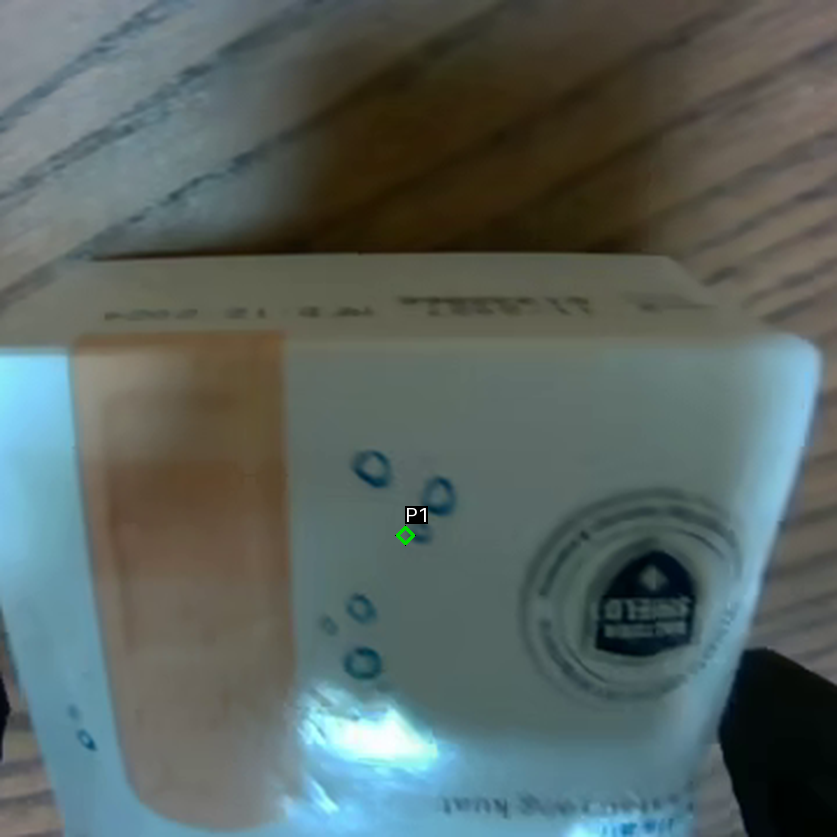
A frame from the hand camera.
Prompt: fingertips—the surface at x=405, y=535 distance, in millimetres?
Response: 36 millimeters

